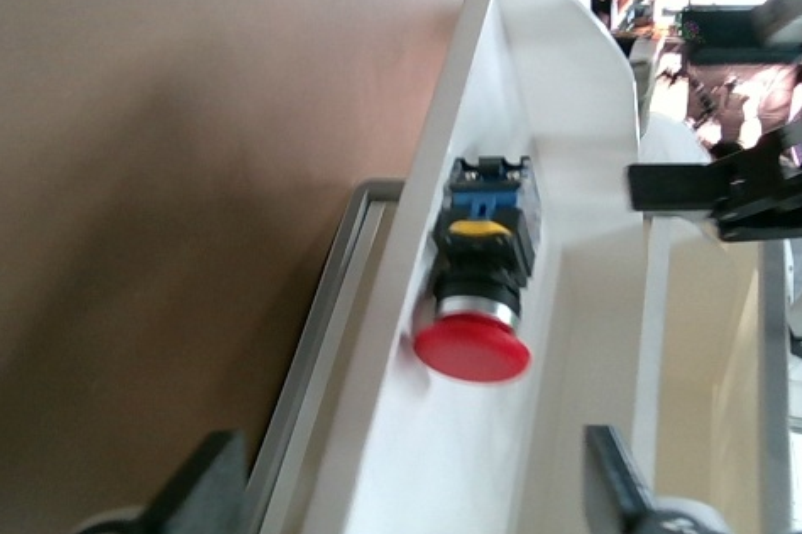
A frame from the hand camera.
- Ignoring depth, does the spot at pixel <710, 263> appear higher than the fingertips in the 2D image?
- Yes.
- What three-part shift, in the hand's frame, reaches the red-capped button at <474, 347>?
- 1.5 cm to the right, 1.0 cm up, 5.1 cm forward.
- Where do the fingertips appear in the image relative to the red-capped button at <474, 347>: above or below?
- Below.
